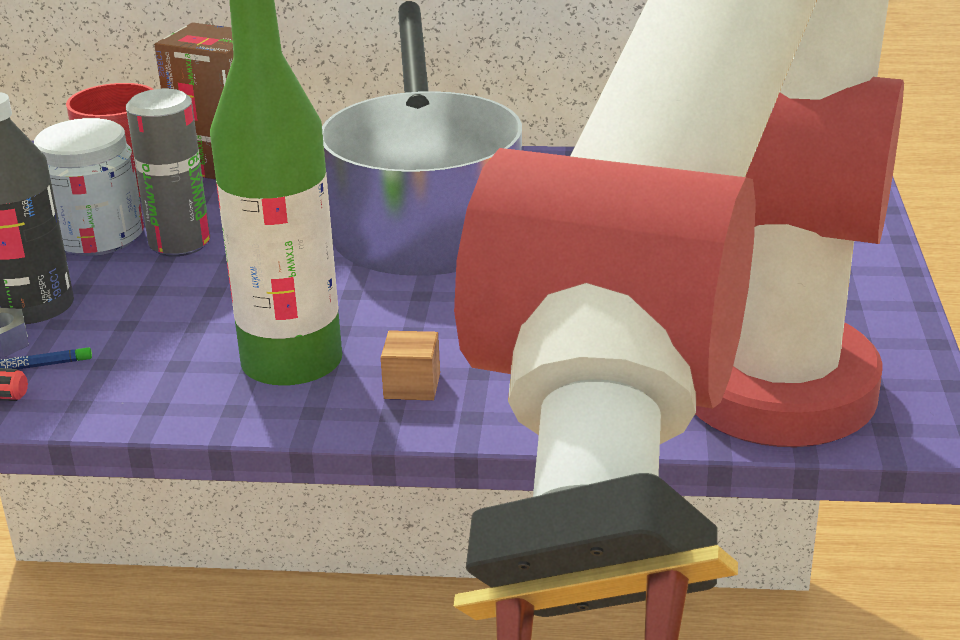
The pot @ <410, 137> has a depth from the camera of 128.0 centimeters.
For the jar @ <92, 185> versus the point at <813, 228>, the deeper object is the jar @ <92, 185>.
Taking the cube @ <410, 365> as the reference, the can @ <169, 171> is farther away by 17.1 centimeters.
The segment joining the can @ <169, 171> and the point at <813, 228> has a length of 54.3 centimeters.
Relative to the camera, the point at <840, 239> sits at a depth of 90.5 centimeters.
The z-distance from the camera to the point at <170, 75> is 130.2 centimeters.
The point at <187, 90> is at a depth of 130.2 centimeters.
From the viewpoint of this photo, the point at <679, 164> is 63.7 centimeters away.
